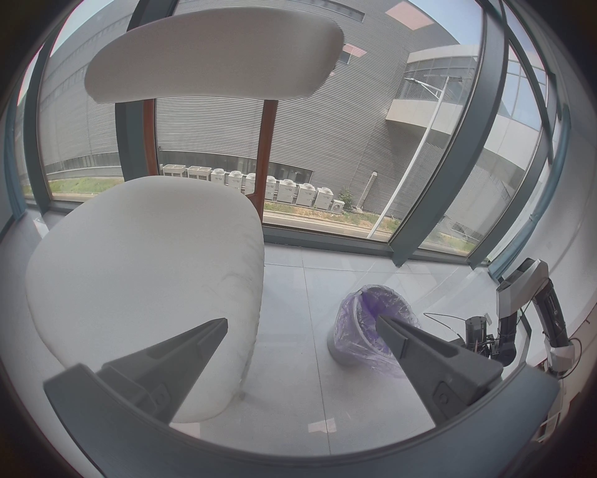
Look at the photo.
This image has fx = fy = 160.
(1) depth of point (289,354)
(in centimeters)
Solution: 46.6
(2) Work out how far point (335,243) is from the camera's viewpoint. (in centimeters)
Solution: 87.8
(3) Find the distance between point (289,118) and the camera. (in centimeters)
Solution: 55.2
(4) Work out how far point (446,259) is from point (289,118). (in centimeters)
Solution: 165.7
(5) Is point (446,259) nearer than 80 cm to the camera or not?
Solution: Nope.
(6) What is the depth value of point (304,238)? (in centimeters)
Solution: 83.9
